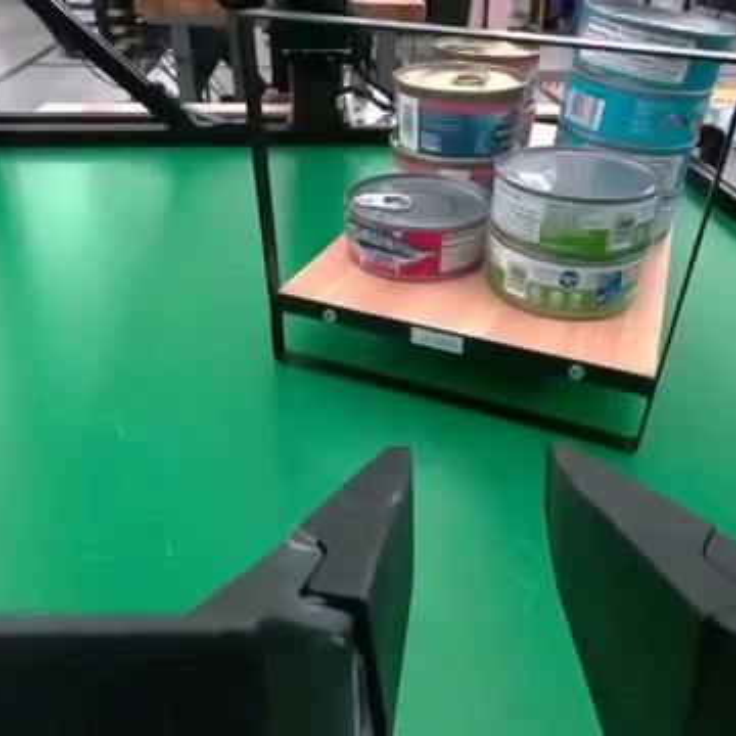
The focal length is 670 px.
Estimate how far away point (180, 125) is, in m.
0.693
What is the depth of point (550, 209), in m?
0.316
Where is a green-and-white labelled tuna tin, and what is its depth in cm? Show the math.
Location: (575, 201)
Edge pixels: (493, 195), (655, 210)
Size in pixels = √((655 − 493)² + (210 − 195)²) = 163 px
Physical size ≈ 8.0 cm
Depth = focal length × physical size / size in pixels = 670 × 8.0 / 163 = 32.9 cm
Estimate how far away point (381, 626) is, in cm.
7.5
